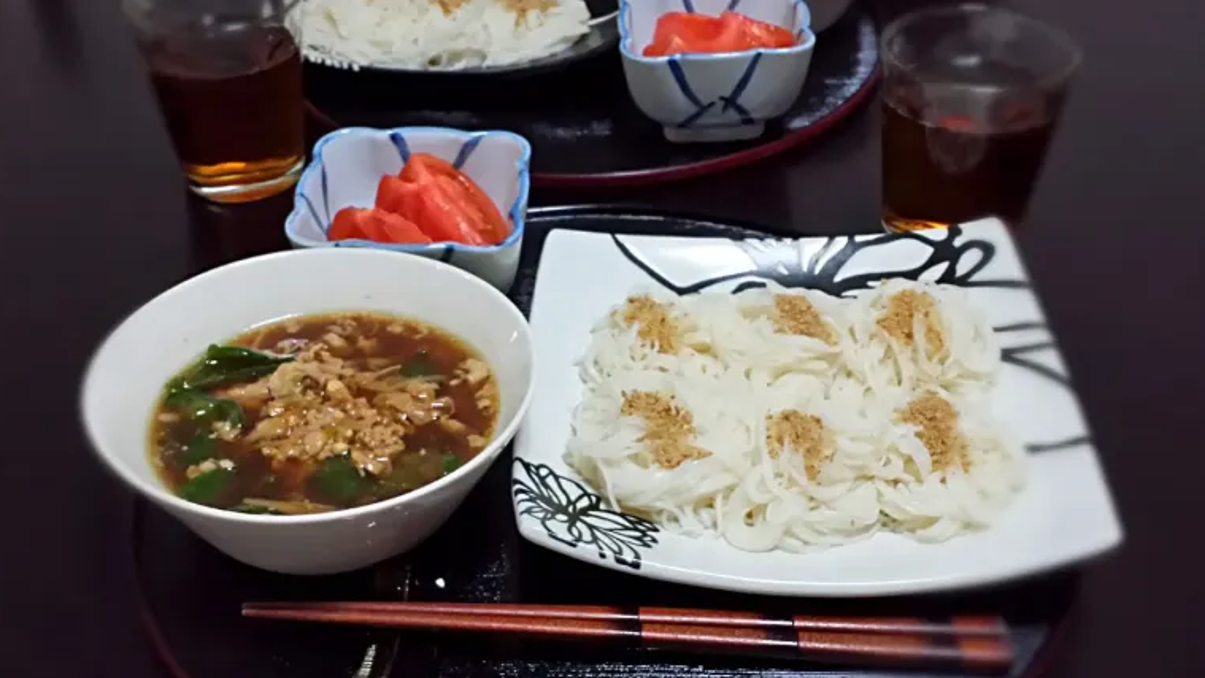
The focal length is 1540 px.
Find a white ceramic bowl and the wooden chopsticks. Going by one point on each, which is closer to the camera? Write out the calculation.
White ceramic bowl: pixel (278, 299), depth: about 53.4 cm
Wooden chopsticks: pixel (686, 627), depth: about 44.3 cm
Compare the depths: 44.3 < 53.4
Closer: wooden chopsticks
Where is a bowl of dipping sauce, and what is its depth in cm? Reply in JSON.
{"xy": [310, 404], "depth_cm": 49.8}
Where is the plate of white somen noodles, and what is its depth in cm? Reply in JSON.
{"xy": [804, 416], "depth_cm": 49.8}
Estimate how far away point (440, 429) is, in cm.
49.1
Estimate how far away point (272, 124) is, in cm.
63.5
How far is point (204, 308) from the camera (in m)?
0.52
